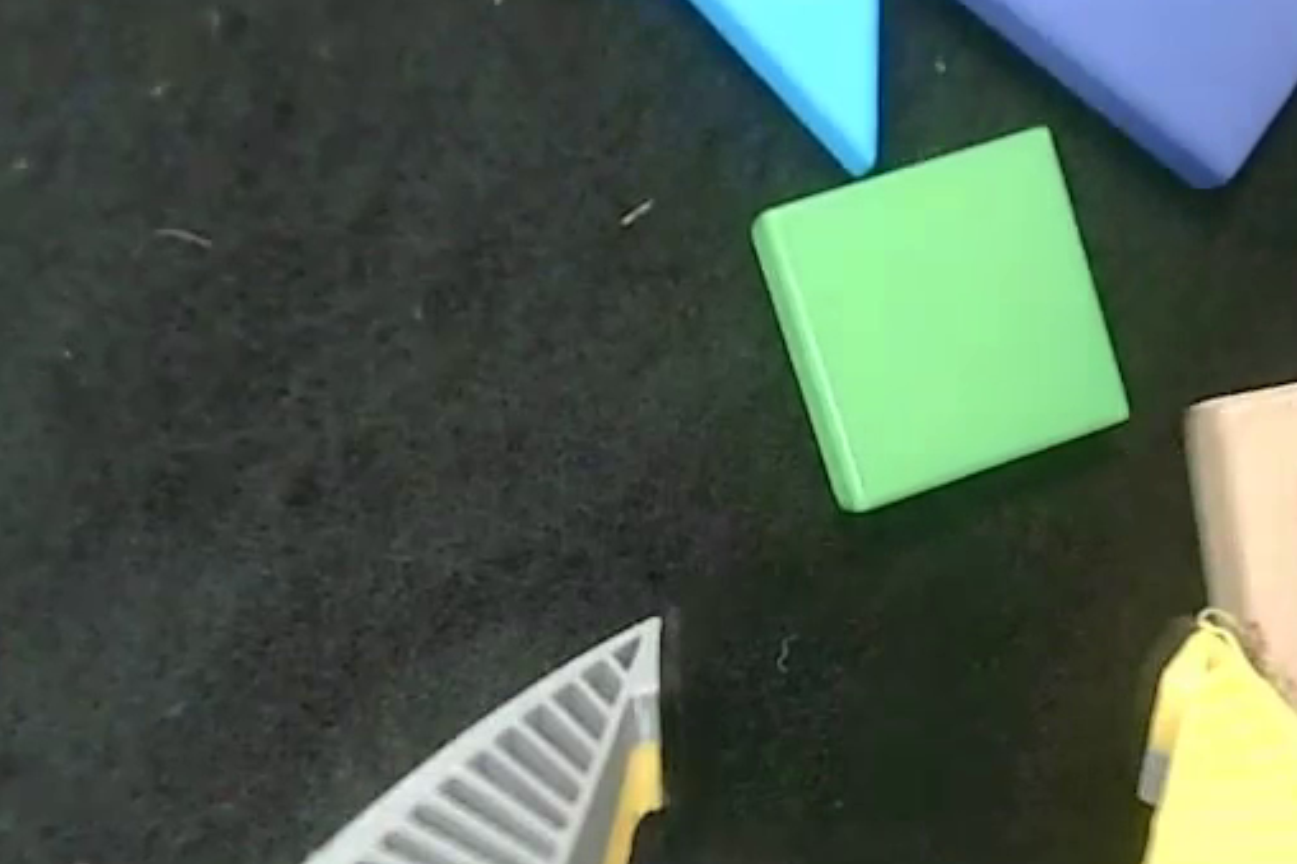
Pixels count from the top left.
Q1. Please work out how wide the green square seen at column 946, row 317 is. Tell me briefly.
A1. 3.5 cm, roughly.

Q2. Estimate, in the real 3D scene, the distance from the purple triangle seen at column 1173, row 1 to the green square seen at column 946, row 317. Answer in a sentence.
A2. The distance is about 4.4 cm.

